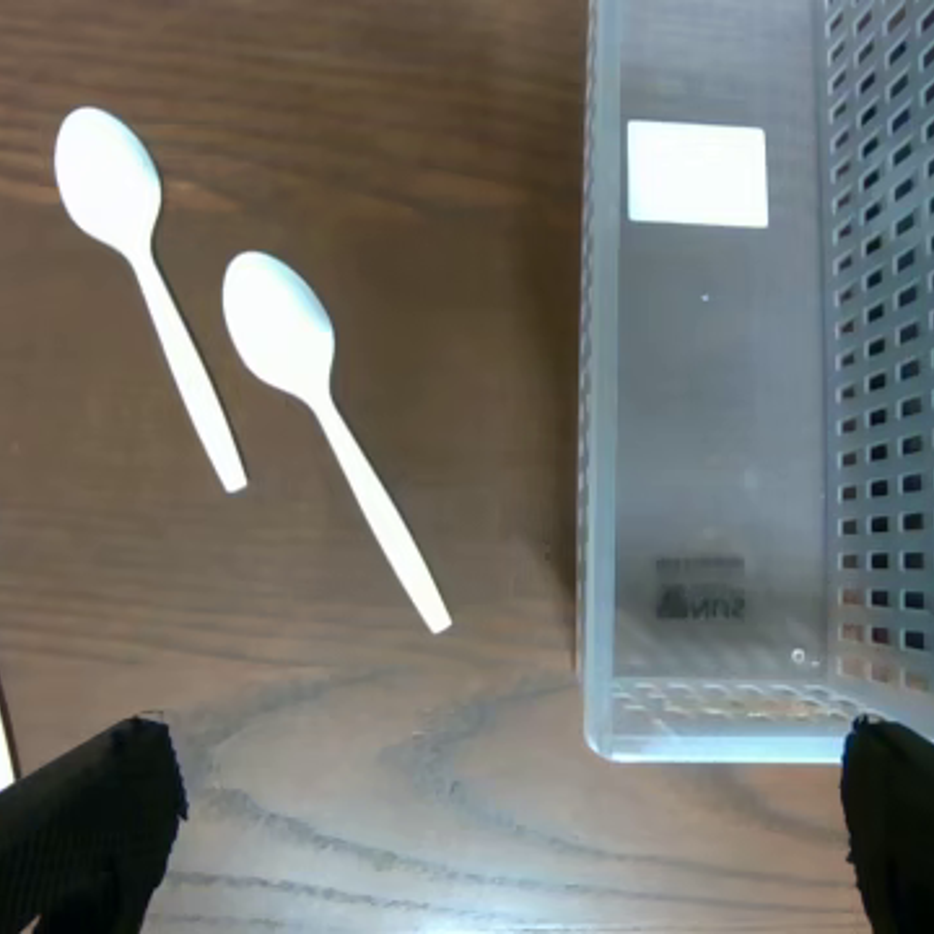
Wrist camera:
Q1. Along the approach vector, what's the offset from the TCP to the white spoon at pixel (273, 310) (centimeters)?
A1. Roughly 25.6 centimeters

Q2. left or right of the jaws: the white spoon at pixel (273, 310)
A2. Left

